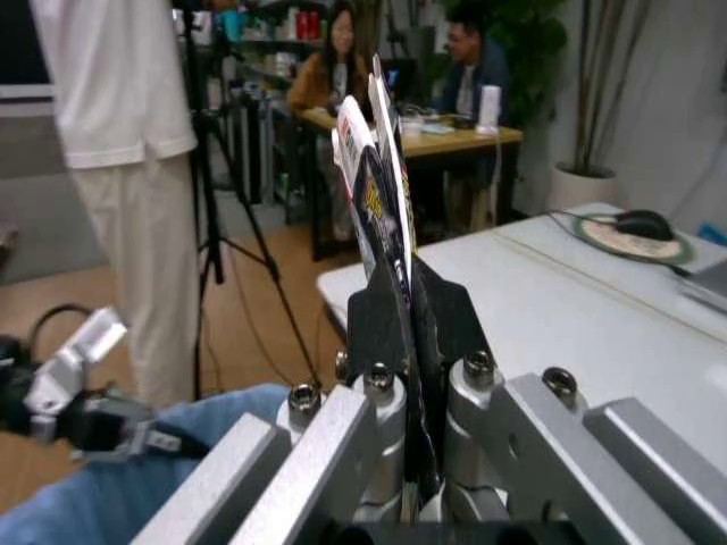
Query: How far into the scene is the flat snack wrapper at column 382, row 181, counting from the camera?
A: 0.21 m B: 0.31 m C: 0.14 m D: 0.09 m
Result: C
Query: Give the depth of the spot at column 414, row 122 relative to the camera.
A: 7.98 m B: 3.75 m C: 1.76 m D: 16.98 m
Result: C
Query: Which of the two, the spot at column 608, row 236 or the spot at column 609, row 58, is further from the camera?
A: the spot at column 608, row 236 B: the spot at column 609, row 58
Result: B
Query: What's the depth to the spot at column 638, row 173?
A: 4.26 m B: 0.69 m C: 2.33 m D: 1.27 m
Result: C
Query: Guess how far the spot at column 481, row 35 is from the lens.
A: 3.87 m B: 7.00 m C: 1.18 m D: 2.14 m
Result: D
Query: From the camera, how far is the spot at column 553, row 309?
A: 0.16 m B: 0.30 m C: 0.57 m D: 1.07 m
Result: C
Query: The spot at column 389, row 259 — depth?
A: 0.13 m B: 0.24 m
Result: A
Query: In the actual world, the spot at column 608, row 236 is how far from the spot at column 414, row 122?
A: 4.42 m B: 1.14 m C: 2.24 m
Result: B
